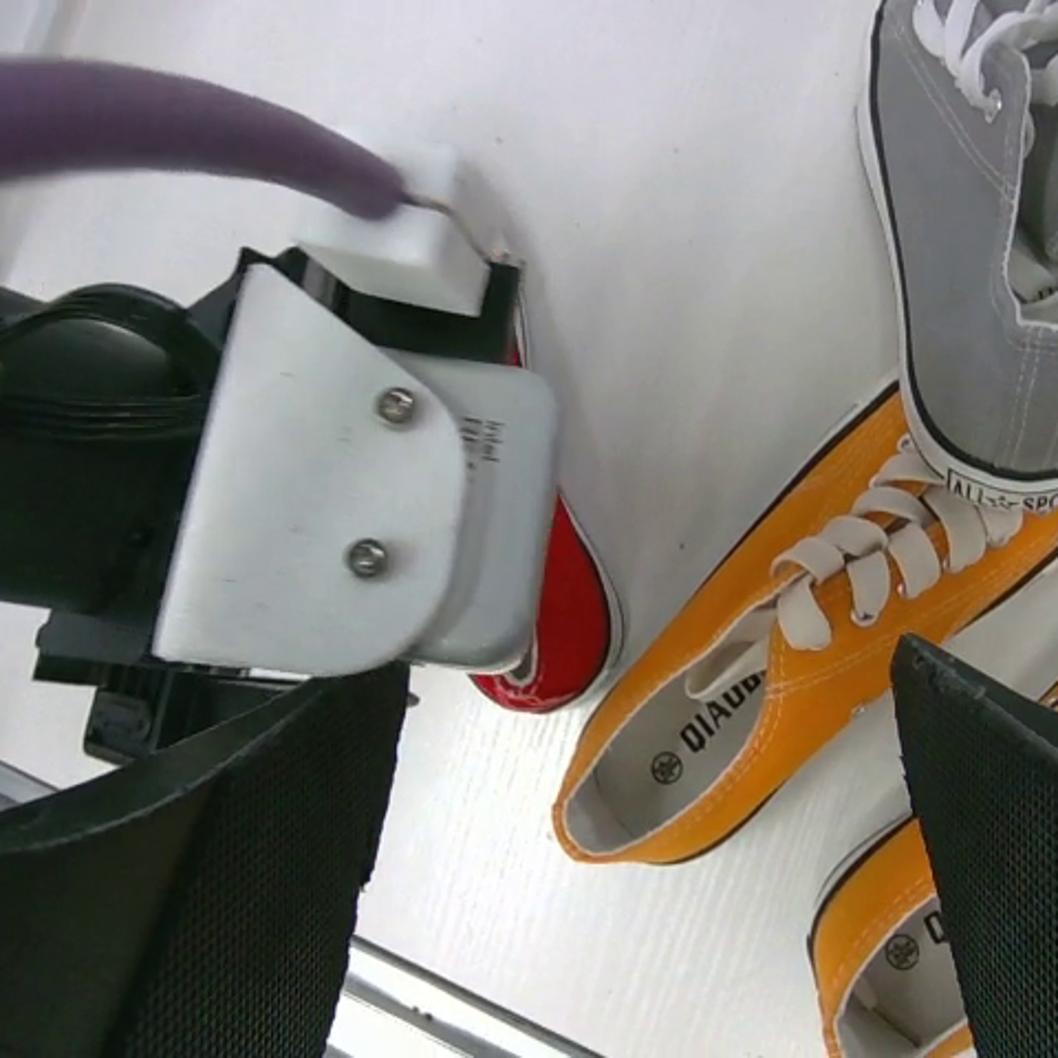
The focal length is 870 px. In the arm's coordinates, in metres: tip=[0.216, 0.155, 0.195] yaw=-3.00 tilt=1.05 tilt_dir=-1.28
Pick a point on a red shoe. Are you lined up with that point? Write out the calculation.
Red shoe: at (578, 638)
Going straight down, the gripper lands at: (750, 660)
Gap right in the image ≈ -0.064 m
Gap up in the image ≈ 0.008 m
Image right, in the arm's axes = (cos(yaw), sin(yaw)) = (cos(-3.00), sin(-3.00)) = (-0.990, -0.141)
Image up, in the arm's axes = (-sin(yaw), cos(yaw)) = (0.141, -0.990)
Move = gap right × image right + gap up × image up = -0.064 × (-0.990, -0.141) + 0.008 × (0.141, -0.990) = (0.064, 0.001) m
Target = tip + move = (0.216, 0.155) + (0.064, 0.001) = (0.280, 0.156) m
Distance to move = √(0.064² + 0.001²) = 0.064 m
Lined up (within 0.02 m)? 0.064 ≥ 0.02, so no
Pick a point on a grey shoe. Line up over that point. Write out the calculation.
Grey shoe: at (999, 144)
Going straight down, the gripper lands at: (750, 660)
Gap right in the image ≈ 0.080 m
Gap up in the image ≈ 0.144 m
Image right, in the arm's axes = (cos(yaw), sin(yaw)) = (cos(-3.00), sin(-3.00)) = (-0.990, -0.141)
Image up, in the arm's axes = (-sin(yaw), cos(yaw)) = (0.141, -0.990)
Move = gap right × image right + gap up × image up = 0.080 × (-0.990, -0.141) + 0.144 × (0.141, -0.990) = (-0.059, -0.154) m
Target = tip + move = (0.216, 0.155) + (-0.059, -0.154) = (0.157, 0.001) m
Distance to move = √((-0.059)² + (-0.154)²) = 0.165 m
Already lined up (within 0.02 m)? 0.165 ≥ 0.02, so no
